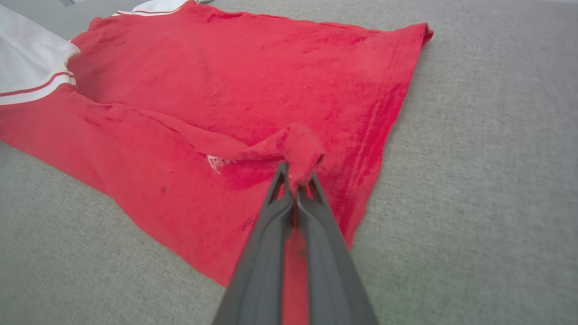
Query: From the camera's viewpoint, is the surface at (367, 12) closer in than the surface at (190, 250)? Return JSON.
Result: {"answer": false}
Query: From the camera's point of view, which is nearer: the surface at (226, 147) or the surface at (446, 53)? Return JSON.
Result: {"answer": "surface at (226, 147)"}
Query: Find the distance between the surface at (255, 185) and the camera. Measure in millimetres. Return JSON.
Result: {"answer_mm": 153}
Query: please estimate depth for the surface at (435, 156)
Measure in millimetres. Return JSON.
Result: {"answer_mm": 149}
